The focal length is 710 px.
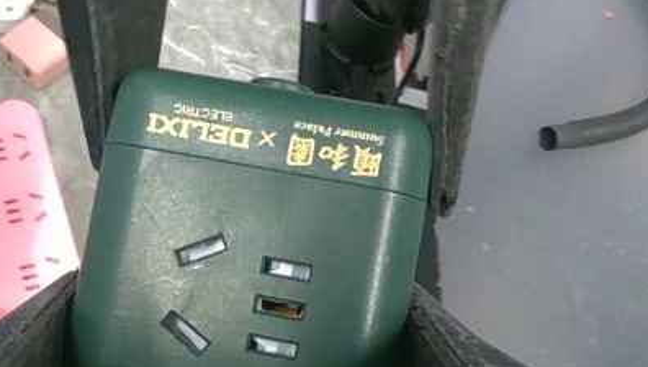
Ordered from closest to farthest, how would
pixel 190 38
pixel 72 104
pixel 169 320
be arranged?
pixel 169 320 < pixel 72 104 < pixel 190 38

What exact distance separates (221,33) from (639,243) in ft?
1.298

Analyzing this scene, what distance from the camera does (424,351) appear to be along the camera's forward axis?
112mm

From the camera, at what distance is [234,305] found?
0.371ft

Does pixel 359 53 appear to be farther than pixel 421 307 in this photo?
Yes

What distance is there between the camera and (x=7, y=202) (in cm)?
39.8

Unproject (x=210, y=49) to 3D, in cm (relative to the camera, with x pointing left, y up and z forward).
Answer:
(9.3, 10.8, 57.3)

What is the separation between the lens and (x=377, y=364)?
114mm

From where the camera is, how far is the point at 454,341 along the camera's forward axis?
0.348 ft

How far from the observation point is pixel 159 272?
11.4 cm

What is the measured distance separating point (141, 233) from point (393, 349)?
1.79 inches

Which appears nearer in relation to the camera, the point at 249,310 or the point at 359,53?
the point at 249,310

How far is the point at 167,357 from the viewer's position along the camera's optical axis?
0.112m

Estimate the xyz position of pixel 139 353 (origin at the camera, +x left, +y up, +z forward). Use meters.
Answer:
(0.030, -0.028, 0.112)

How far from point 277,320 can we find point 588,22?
2.325 ft

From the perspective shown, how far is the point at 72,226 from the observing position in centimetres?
46.5

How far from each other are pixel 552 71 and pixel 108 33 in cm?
62.2

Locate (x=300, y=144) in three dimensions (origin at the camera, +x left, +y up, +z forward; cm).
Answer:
(0.4, 0.6, 11.7)

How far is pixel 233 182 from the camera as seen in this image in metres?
0.116

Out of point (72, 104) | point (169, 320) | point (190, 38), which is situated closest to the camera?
point (169, 320)

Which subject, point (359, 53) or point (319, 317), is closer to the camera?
point (319, 317)
